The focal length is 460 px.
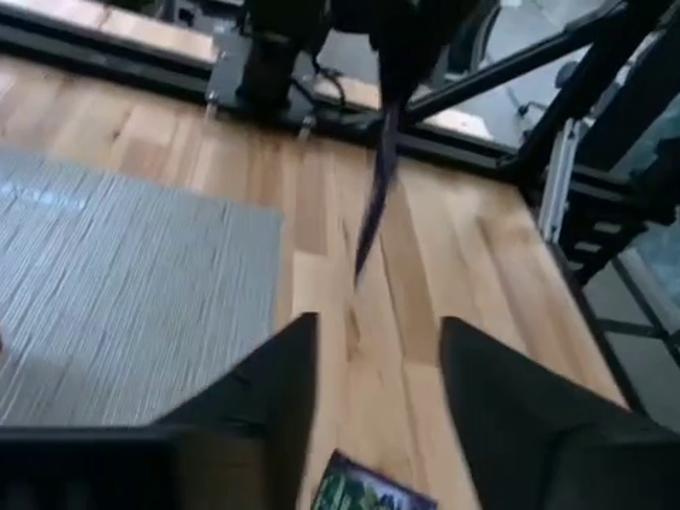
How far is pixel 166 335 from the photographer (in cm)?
32.2

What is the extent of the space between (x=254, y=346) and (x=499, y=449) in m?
0.28

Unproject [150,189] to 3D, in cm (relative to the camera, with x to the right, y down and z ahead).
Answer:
(-17.0, -5.9, 41.5)

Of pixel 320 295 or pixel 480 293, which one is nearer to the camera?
pixel 320 295

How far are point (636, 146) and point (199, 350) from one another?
273.4 centimetres

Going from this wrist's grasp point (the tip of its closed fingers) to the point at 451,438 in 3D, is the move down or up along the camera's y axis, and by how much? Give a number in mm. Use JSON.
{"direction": "down", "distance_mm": 116}

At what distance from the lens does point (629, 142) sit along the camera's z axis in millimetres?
2394

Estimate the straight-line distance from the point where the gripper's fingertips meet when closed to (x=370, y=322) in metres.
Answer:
0.28

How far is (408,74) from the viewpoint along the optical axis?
19.4 centimetres

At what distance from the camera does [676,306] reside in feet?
7.00

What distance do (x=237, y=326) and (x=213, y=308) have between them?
0.94 inches

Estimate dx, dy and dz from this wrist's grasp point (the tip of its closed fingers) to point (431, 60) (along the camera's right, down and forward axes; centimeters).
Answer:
(2.9, -10.7, 9.6)

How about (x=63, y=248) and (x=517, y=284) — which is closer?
(x=63, y=248)

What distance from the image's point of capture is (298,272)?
40.2cm

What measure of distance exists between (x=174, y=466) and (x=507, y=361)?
62mm

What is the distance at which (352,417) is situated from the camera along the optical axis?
32.4 cm

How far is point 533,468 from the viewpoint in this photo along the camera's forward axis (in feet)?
0.21

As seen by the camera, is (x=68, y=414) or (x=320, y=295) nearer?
(x=68, y=414)

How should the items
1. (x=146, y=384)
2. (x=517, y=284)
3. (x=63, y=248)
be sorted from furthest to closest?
(x=517, y=284) > (x=63, y=248) > (x=146, y=384)

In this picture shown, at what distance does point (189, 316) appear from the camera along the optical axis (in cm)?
33.8

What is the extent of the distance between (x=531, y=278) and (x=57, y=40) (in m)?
0.58

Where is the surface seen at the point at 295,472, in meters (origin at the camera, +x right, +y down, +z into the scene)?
(-0.008, 0.037, 0.077)

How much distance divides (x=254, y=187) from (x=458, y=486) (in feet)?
1.05

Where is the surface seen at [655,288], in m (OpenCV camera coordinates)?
(1.571, 0.166, 2.236)

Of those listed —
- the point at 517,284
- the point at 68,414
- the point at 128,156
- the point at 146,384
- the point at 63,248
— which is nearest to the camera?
the point at 68,414

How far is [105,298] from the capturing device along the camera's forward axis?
32.7 centimetres

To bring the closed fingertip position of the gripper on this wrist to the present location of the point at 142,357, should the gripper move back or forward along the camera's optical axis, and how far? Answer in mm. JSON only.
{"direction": "forward", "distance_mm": 196}
